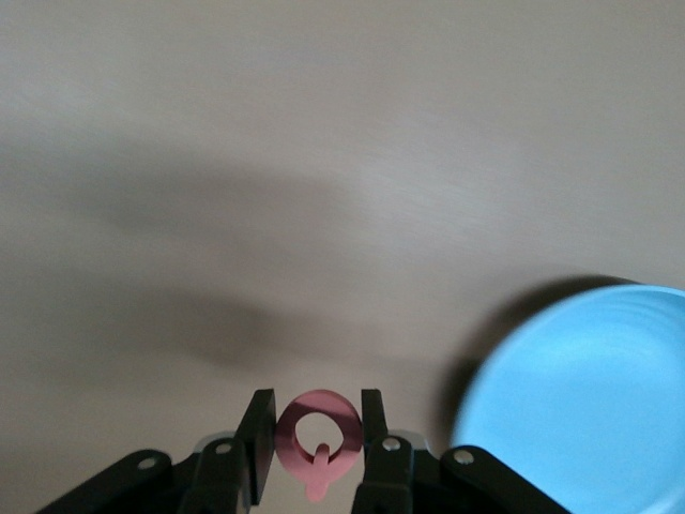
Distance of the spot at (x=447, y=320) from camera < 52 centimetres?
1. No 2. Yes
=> 2
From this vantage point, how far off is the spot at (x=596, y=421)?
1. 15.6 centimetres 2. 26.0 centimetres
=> 2
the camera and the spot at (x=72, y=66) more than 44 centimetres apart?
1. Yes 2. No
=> 2
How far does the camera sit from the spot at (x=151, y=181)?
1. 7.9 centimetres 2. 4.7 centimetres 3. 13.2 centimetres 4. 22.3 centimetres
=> 4
